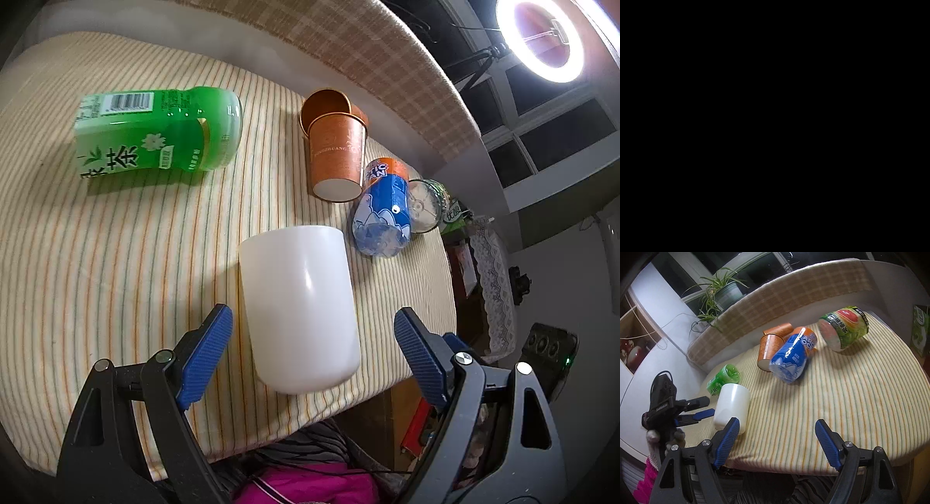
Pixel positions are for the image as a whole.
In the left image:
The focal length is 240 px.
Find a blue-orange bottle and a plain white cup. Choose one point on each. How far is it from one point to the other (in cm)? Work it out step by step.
Blue-orange bottle: pixel (384, 210), depth ≈ 23.6 cm
Plain white cup: pixel (301, 307), depth ≈ 11.9 cm
Offset across the image ≈ 10.6 cm
Depth offset = 23.6 - 11.9 = 11.7 cm
Straight-line distance = sqrt(offset across the image^2 + depth offset^2) = sqrt(10.6^2 + 11.7^2) = 15.8 cm
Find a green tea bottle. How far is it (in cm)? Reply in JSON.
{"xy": [159, 132], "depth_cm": 11.3}
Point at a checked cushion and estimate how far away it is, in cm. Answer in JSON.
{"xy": [388, 62], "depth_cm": 27.8}
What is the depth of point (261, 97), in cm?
25.9
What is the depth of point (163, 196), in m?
0.154
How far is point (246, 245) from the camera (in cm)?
13.5
